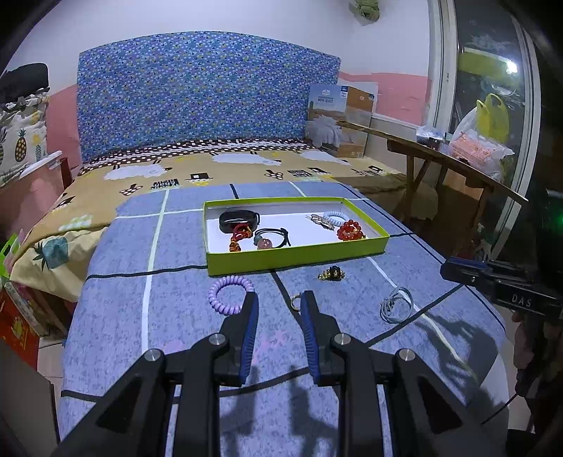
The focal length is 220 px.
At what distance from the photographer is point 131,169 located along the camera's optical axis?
0.81m

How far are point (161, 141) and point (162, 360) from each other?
58.81 inches

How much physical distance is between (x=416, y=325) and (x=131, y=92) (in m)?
1.64

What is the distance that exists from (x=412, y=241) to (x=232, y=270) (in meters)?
0.35

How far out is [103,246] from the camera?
0.864ft

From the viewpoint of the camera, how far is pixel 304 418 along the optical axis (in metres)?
0.13

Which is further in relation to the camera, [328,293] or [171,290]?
[328,293]

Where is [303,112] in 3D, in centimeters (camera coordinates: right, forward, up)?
(20.1, 147.8, 101.8)

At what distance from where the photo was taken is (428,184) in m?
1.10

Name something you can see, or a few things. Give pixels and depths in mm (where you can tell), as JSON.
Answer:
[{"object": "red bead bracelet", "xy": [349, 230]}, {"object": "green tray", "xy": [296, 255], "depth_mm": 274}, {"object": "small gold ring", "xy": [296, 301]}, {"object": "black-and-gold trinket", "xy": [331, 273], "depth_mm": 271}, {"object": "thin grey cord", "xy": [397, 305]}, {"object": "purple coil bracelet", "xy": [231, 294]}]

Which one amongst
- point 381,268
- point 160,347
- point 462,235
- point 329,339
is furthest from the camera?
point 462,235

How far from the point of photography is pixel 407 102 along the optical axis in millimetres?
1065

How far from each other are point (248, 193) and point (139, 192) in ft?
1.35

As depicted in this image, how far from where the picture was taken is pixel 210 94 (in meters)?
1.13

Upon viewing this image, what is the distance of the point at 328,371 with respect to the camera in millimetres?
64

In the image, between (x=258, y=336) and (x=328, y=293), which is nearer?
(x=258, y=336)

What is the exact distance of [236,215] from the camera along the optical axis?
35.3 cm

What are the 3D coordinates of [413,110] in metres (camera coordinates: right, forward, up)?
(0.921, 1.053, 0.894)
